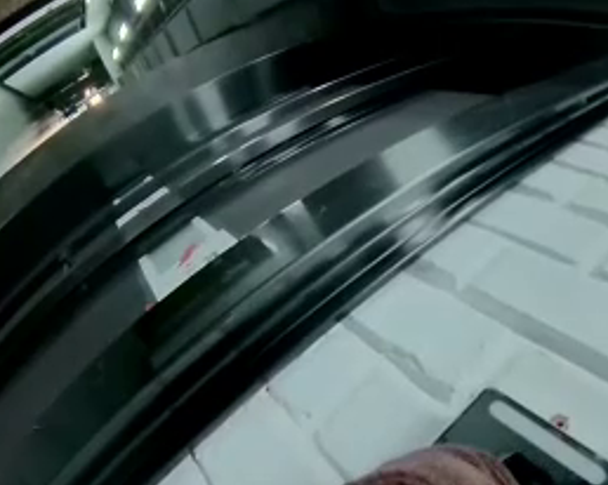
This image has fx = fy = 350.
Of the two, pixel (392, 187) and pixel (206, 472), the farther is pixel (392, 187).
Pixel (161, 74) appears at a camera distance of 81.6 inches.
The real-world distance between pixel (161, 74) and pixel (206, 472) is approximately 90.2 inches.
